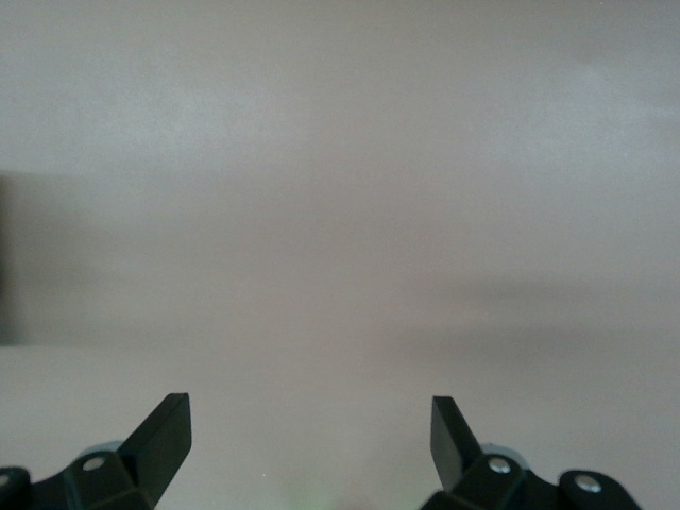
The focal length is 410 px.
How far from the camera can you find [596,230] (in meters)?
0.561

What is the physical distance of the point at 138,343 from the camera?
0.600 m

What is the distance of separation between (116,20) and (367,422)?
25.56 inches

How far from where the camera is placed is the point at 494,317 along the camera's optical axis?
0.583 meters

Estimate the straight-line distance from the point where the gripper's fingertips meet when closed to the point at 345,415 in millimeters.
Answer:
483

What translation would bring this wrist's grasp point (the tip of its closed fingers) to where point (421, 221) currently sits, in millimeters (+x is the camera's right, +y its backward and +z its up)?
(118, -399, 108)

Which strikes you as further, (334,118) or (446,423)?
(334,118)

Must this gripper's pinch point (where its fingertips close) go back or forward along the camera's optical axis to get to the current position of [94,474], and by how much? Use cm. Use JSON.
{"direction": "back", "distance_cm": 6.2}

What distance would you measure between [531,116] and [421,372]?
383 mm

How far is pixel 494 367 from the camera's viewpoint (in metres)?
0.595

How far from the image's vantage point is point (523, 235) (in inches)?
22.19

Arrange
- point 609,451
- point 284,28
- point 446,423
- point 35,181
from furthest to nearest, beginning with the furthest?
point 609,451
point 35,181
point 284,28
point 446,423

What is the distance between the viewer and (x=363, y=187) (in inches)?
21.93

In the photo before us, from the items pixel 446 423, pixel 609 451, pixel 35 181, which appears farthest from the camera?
pixel 609 451

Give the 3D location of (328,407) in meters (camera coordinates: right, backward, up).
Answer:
(-0.021, -0.611, -0.224)

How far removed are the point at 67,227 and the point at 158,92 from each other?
0.230 meters

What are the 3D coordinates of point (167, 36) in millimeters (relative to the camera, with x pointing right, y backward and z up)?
(-227, -528, 285)

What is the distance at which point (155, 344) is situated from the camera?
59.9 cm

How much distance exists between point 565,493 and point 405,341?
1.649 ft

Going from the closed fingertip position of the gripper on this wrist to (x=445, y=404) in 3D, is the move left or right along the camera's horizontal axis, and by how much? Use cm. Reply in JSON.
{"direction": "right", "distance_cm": 4.5}

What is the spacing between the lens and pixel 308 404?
2.002 ft

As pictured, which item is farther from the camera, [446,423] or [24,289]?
[24,289]

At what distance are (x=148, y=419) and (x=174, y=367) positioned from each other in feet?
1.713

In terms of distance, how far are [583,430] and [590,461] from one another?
0.173 ft

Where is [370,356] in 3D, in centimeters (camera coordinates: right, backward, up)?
(4.0, -59.6, -14.5)

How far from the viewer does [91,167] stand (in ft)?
1.831
